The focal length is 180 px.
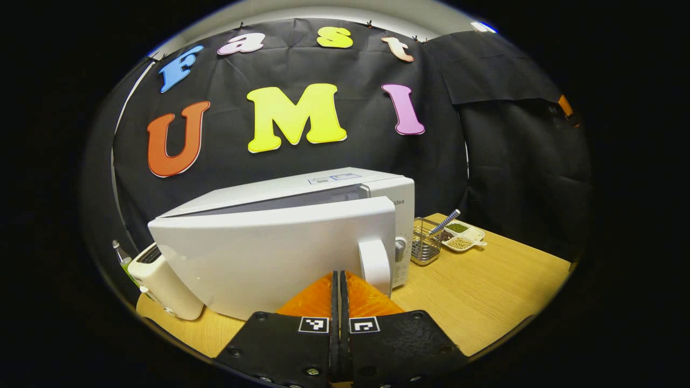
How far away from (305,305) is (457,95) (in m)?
1.048

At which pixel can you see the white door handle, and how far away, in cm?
(374,267), 12.5 cm

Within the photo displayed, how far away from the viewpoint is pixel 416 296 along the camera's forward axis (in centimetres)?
24.7

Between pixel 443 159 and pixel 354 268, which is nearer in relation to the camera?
pixel 354 268

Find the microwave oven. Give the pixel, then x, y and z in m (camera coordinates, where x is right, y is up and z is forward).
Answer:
[302, 215], at (-0.033, -0.017, 0.134)

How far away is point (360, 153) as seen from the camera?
0.606m

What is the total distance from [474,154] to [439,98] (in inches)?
14.58

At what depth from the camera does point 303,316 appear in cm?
7.4

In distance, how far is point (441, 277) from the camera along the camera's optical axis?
0.279m

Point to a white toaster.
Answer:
(161, 280)

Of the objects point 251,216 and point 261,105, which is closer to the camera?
point 251,216

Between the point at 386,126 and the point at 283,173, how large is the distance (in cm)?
43.9

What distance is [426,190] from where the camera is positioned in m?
0.699

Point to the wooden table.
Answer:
(485, 291)

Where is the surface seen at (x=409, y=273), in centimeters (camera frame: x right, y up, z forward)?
(14.3, -18.5, 31.6)

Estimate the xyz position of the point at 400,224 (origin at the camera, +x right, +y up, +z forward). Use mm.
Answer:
(79, -42, 223)

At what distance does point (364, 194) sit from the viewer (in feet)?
0.674

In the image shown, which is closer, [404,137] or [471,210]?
[404,137]

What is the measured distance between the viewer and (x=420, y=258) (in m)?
0.333

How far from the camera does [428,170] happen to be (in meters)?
0.685

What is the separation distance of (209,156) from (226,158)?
0.066 m
